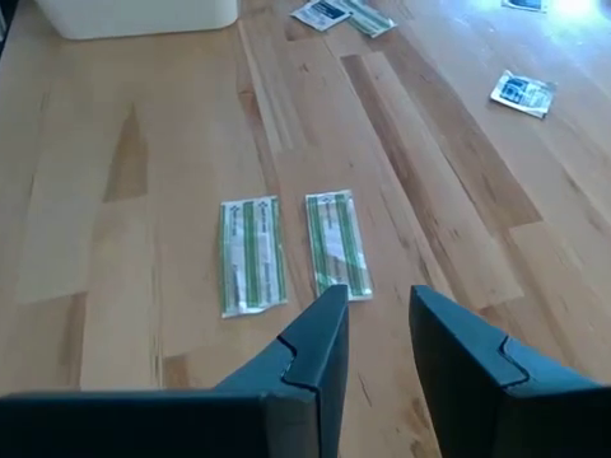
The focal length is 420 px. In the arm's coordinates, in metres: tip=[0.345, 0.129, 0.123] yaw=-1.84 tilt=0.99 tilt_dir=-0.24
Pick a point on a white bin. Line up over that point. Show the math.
White bin: at (84, 19)
Going straight down, the gripper lands at: (376, 416)
Offset right in the image ≈ -0.268 m
Offset up in the image ≈ 0.348 m
Image right, in the arm's axes = (cos(yaw), sin(yaw)) = (cos(-1.84), sin(-1.84)) = (-0.266, -0.964)
Image up, in the arm's axes = (-sin(yaw), cos(yaw)) = (0.964, -0.266)
Move = offset right · image right + offset up · image up = -0.268 · (-0.266, -0.964) + 0.348 · (0.964, -0.266) = (0.407, 0.166) m
New position = tip + move = (0.345, 0.129) + (0.407, 0.166) = (0.752, 0.295) m
Length of the move = √(0.407² + 0.166²) = 0.440 m
Lined up before moving (within 0.02 m)? 0.440 ≥ 0.02, so no
